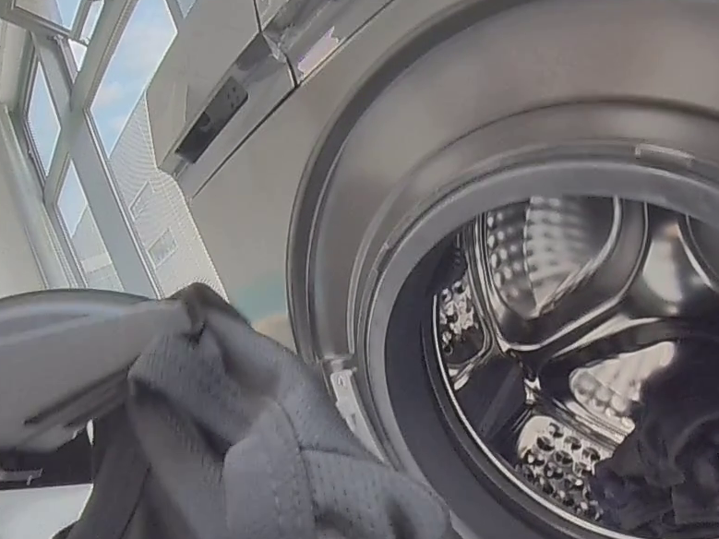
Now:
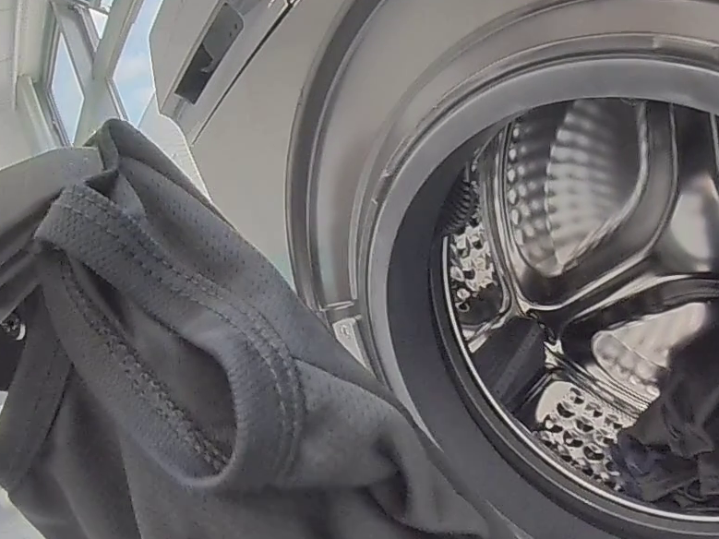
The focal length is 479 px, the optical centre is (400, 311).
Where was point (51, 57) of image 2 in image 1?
[28, 86]
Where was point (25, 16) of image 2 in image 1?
[3, 44]
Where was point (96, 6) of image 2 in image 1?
[75, 38]
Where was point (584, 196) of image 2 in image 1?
[560, 241]
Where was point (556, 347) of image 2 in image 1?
[535, 384]
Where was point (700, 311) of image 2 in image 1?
[670, 349]
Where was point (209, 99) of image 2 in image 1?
[211, 161]
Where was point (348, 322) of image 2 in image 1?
[345, 374]
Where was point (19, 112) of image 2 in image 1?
out of view
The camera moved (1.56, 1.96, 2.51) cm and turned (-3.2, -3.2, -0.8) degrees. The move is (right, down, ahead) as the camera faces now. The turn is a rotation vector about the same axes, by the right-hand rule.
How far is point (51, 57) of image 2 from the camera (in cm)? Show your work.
Same point in image 1: (28, 86)
Lens distortion: too large to triangulate
Estimated depth ≈ 278.8 cm
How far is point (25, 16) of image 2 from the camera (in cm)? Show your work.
Same point in image 1: (3, 44)
Lens distortion: too large to triangulate
Estimated depth ≈ 239.0 cm
